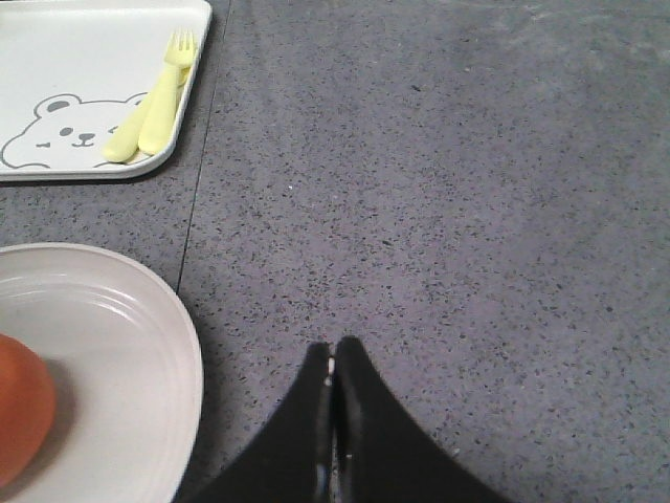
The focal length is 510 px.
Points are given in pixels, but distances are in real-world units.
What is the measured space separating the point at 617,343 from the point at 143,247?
0.894ft

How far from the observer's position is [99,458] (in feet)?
0.764

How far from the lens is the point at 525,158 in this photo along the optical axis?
14.59 inches

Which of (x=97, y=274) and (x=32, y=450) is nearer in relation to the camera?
(x=32, y=450)

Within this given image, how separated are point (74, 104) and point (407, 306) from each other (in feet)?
1.042

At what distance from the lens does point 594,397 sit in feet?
0.816

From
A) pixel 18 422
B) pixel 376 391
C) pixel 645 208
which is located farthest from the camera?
pixel 645 208

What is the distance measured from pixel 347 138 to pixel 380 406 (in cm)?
32.3

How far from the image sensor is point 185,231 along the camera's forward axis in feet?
1.076

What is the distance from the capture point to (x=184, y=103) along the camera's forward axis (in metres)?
0.401

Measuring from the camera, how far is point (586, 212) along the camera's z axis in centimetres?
33.3

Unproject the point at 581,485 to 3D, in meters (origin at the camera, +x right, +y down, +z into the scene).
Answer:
(0.107, 0.105, 0.222)

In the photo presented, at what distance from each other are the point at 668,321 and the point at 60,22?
0.570m

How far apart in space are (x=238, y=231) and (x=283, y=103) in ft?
0.476

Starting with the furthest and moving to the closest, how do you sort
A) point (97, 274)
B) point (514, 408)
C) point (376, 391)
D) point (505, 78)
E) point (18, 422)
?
point (505, 78), point (97, 274), point (514, 408), point (18, 422), point (376, 391)

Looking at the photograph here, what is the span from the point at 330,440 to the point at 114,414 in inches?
8.02

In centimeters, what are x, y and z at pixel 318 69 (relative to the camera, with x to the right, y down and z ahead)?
(-1.2, -15.0, 45.9)

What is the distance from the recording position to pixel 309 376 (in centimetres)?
9.5

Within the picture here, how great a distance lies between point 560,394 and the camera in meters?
0.250

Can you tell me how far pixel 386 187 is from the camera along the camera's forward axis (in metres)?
0.353

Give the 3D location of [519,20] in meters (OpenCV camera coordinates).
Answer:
(0.187, -0.217, 0.517)

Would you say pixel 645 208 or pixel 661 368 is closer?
pixel 661 368

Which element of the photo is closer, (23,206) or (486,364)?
(486,364)
